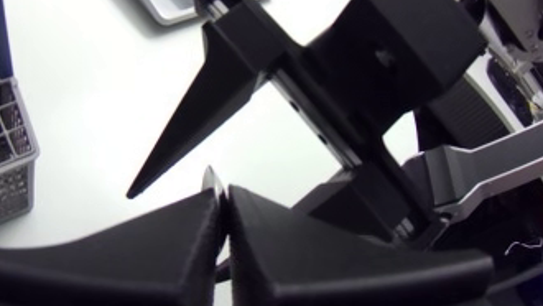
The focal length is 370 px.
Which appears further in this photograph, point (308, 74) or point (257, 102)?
point (257, 102)

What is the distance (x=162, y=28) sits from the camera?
1.530ft

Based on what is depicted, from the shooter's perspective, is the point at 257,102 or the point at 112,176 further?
the point at 257,102

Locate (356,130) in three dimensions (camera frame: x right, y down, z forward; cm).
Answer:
(3.5, -0.9, 15.3)

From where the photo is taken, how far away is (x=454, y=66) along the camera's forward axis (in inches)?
4.09

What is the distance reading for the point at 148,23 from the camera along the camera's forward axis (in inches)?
17.97

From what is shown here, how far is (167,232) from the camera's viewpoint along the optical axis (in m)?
0.067

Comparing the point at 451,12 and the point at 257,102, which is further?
the point at 257,102

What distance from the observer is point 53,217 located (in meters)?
0.291

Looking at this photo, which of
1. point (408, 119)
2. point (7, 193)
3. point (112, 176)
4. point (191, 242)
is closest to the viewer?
point (191, 242)

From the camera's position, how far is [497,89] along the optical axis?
4.000 feet

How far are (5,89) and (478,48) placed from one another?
0.266 meters

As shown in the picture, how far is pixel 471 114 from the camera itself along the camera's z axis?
1.167 meters

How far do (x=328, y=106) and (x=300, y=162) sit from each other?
0.339m

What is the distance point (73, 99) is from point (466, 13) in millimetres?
369

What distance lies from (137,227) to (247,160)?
375mm

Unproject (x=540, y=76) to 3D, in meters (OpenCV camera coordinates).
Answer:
(1.630, -0.376, 1.778)

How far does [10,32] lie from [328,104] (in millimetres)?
388

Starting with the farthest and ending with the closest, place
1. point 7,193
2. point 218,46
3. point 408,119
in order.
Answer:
point 408,119, point 7,193, point 218,46

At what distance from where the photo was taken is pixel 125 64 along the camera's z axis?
408 millimetres

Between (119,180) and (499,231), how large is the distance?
1.604 m

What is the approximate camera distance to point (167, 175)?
376mm

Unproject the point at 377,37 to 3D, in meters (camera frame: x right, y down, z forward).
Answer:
(0.036, -0.037, 0.115)
